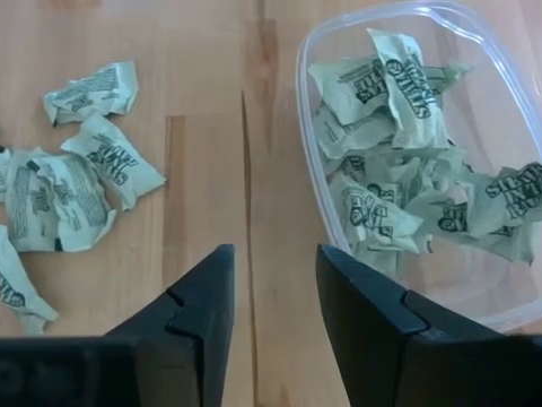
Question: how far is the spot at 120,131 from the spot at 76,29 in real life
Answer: Roughly 82 mm

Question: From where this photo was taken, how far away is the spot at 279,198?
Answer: Roughly 194 mm

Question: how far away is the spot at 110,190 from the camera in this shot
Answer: Roughly 187 mm

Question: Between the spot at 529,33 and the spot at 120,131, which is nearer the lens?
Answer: The spot at 120,131

